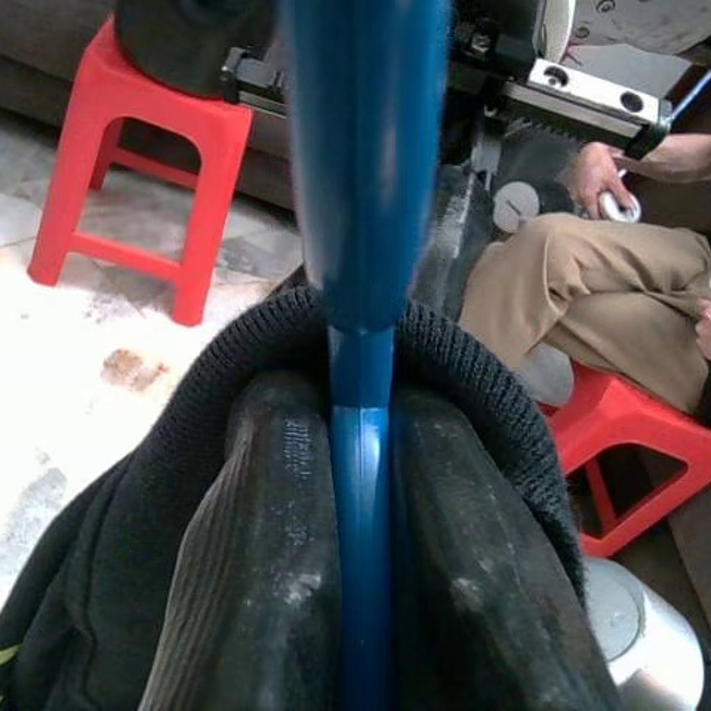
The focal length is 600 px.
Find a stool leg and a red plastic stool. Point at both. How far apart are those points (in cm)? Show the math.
Stool leg: at (82, 132), depth ~ 97.0 cm
Red plastic stool: at (111, 92), depth ~ 93.5 cm
Gap across the image ~ 7.8 cm
Depth gap = 97.0 - 93.5 = 3.5 cm
Straight-line distance = sqrt(gap across the image**2 + depth gap**2) = sqrt(7.8**2 + 3.5**2) = 8.5 cm
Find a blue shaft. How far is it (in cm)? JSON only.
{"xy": [369, 58], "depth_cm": 5.5}
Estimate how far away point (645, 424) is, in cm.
89.3
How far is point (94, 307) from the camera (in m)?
1.146
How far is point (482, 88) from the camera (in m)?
0.155
